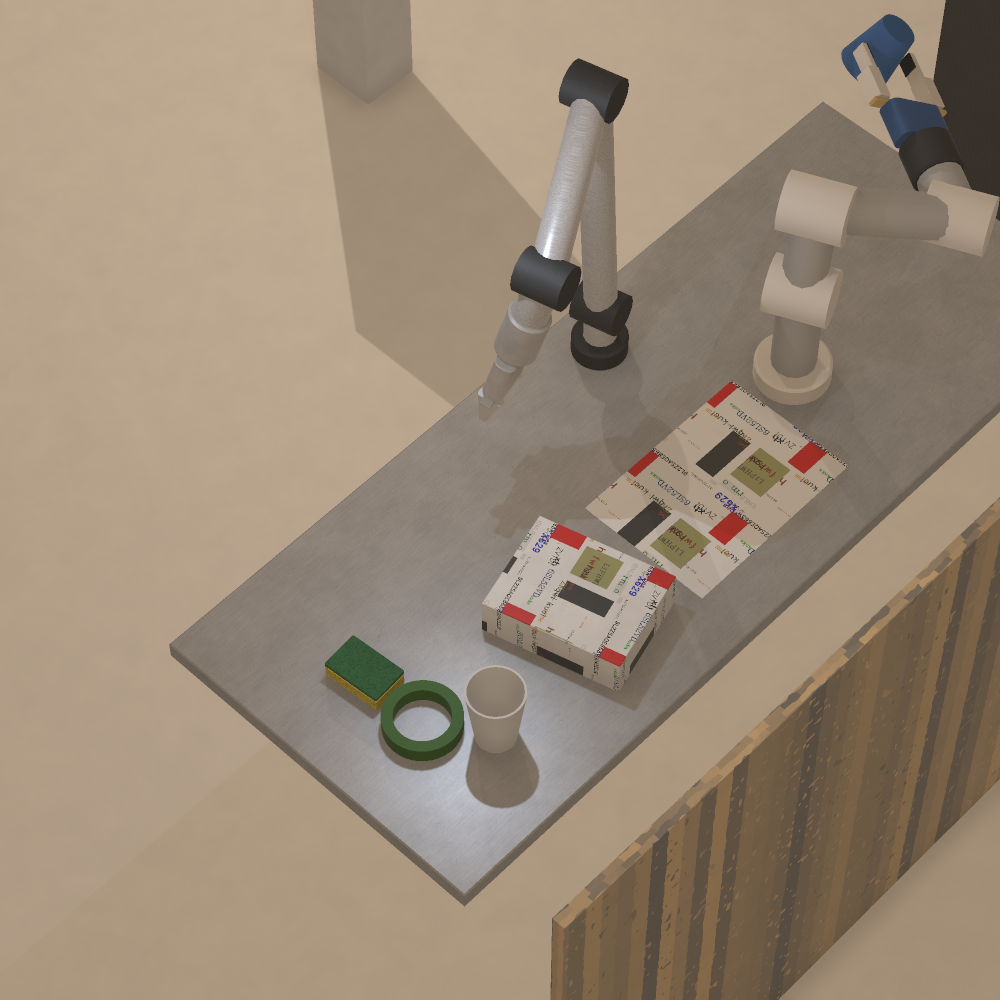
Tell me the distance from the viewpoint to the sponge at pixel (364, 672). 13.7 feet
I want the one farther from the camera, pixel (382, 744) or pixel (19, 676). pixel (19, 676)
How far back from the lens is pixel (697, 701)? 16.4 feet
What's the depth of pixel (396, 691) in this frame? 13.6 feet
What depth would a depth sensor at the camera report for the box at pixel (578, 603)? 13.7 feet
From where this photo was taken, how far away is pixel (911, 670)? 13.9 feet
How far does the box at pixel (578, 603) sit from the sponge at pixel (364, 672)? 0.9 feet
In this picture, how far from the camera is pixel (605, 255)? 14.1 feet
